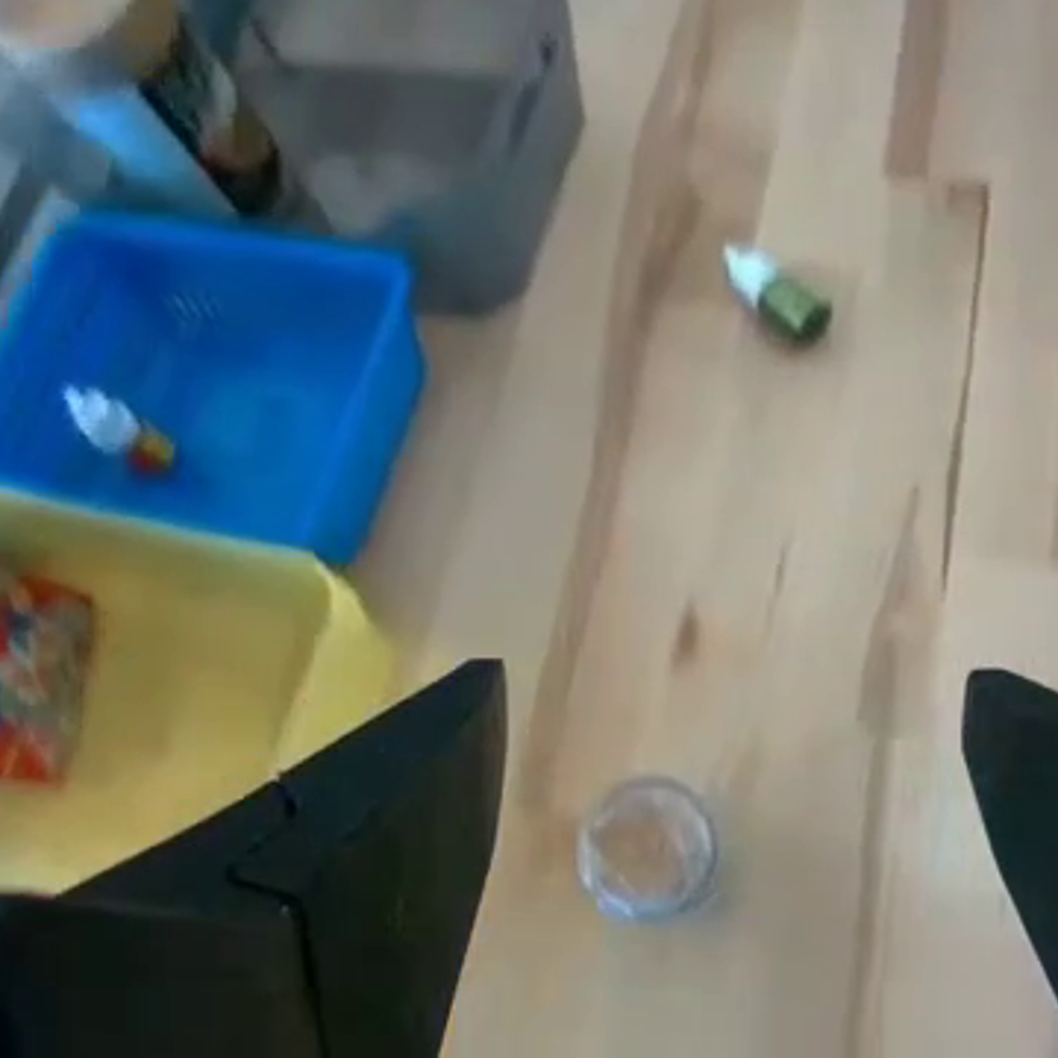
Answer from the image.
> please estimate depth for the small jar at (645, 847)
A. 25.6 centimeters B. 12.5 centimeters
A.
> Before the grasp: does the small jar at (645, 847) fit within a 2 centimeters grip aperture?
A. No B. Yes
A.
